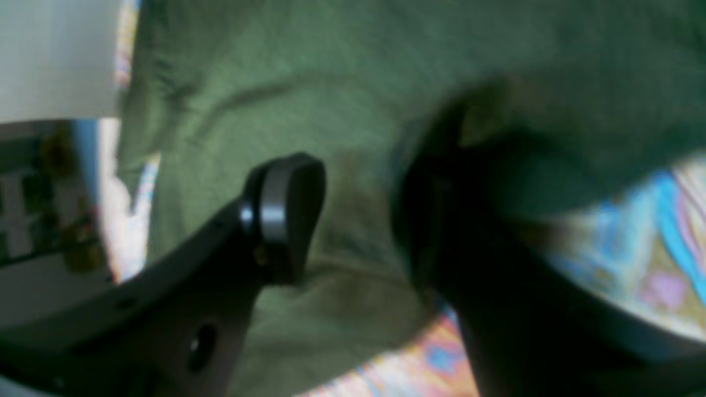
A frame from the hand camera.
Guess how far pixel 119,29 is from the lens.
Somewhere near 16.9 inches.

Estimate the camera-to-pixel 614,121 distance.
I'd say 3.2 inches.

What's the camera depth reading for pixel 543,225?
I'd estimate 3.9 inches.

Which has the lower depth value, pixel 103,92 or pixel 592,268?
Pixel 592,268 is closer to the camera.

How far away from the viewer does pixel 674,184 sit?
Estimated at 3.3 inches.

